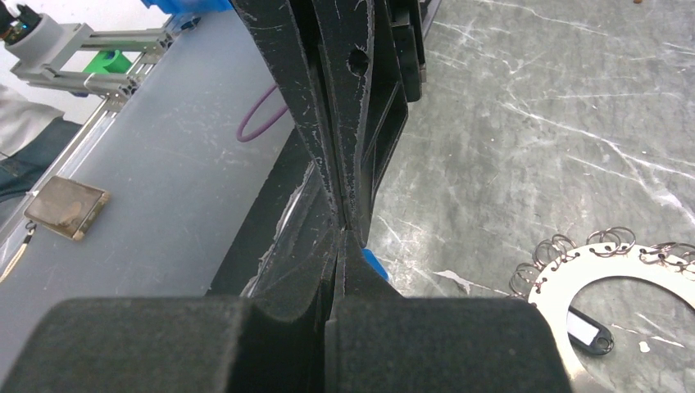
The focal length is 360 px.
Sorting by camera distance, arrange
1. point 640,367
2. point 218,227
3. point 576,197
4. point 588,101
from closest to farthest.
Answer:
point 640,367, point 576,197, point 588,101, point 218,227

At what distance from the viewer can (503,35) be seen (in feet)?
1.398

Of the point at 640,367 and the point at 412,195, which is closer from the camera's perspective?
the point at 640,367

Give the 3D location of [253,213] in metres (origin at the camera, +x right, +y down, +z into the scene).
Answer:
(-0.116, 0.021, 0.411)

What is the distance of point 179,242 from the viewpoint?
0.428 meters

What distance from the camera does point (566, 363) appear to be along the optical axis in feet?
0.826

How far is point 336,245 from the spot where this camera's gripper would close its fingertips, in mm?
26

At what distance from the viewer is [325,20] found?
0.124 m

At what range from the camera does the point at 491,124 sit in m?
0.372

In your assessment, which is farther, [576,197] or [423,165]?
[423,165]

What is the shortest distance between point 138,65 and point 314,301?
31.25 inches

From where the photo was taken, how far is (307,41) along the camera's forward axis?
0.132 meters

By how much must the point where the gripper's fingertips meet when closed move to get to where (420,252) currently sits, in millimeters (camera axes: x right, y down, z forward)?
(67, 35, 181)

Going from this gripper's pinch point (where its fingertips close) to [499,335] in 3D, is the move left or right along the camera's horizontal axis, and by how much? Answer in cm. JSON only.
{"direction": "right", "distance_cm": 1.9}

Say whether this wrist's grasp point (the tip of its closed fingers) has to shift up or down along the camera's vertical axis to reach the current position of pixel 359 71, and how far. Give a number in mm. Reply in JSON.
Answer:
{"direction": "up", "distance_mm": 64}

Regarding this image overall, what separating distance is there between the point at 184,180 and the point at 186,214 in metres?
0.059

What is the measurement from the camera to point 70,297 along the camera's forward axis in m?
0.444

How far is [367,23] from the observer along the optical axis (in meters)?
0.121

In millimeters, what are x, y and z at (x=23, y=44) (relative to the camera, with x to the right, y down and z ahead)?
(-691, -314, 737)

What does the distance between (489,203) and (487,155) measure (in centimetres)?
5.5

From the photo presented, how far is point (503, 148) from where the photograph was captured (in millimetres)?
354

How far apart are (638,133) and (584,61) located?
102mm

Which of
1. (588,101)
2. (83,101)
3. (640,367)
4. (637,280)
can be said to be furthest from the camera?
(83,101)

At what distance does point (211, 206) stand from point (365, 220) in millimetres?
333

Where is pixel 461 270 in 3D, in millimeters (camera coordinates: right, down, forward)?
(94, 66, 311)

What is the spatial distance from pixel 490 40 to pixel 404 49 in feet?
1.082
